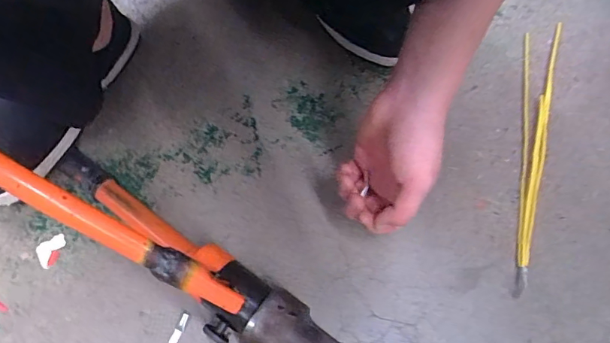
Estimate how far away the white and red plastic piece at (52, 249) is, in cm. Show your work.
Edges: (37, 257), (66, 242)
Real size ~ 3.3 cm
Size in the image = sqrt((66 - 37)**2 + (257 - 242)**2) = 33 px
Focal length ~ 440 px
Distance from the camera = focal length * real size / size in the image = 440 * 3.3 / 33 = 44.0 cm
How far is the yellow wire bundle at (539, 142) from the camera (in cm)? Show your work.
Edges: (554, 32), (520, 295)
Real size ~ 30.9 cm
Size in the image = sqrt((554 - 520)**2 + (295 - 32)**2) = 265 px
Distance from the camera = focal length * real size / size in the image = 440 * 30.9 / 265 = 51.3 cm
